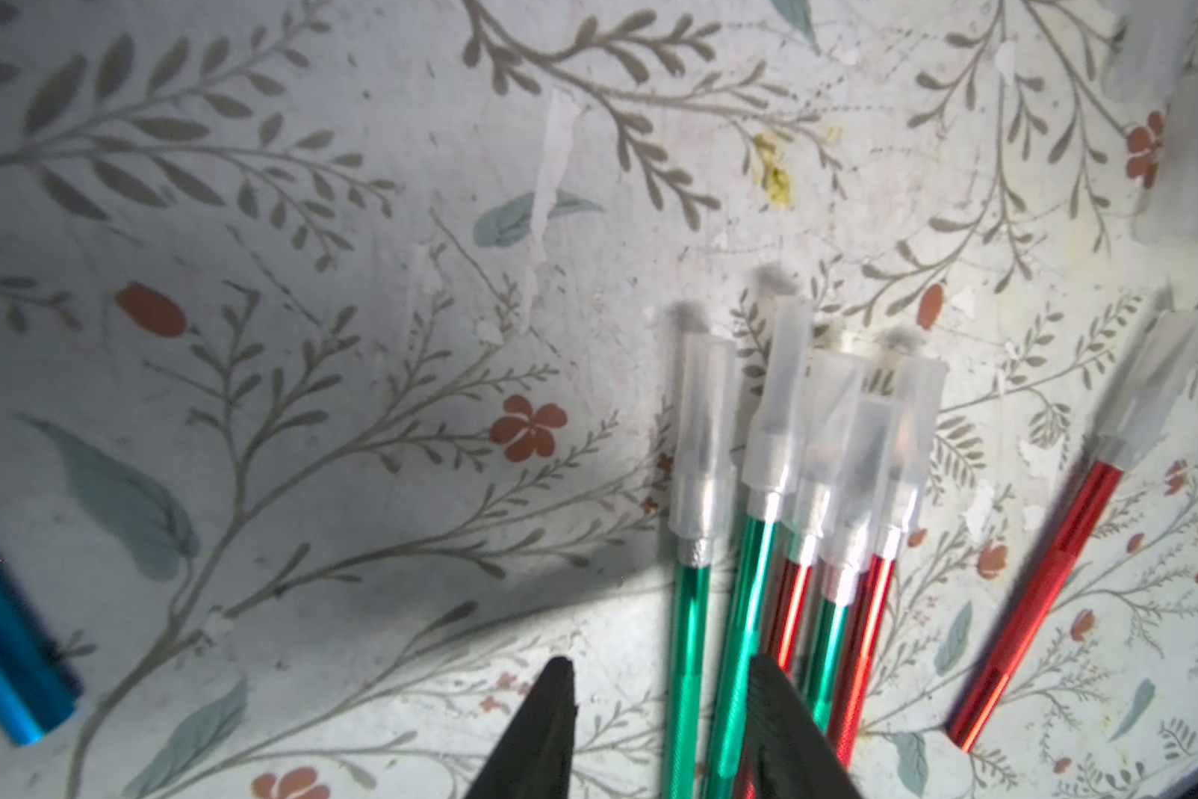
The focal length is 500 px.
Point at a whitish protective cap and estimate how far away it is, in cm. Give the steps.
Position in the image: (1137, 406)
Edges: (1108, 463), (1187, 312)
Size in the image = √((1187 - 1108)² + (463 - 312)²) = 170 px
True size ≈ 5.1 cm
Distance = focal length · true size / size in the image = 500 · 5.1 / 170 = 15.0 cm
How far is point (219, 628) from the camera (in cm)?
9.3
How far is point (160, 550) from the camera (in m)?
0.087
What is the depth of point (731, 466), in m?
0.118
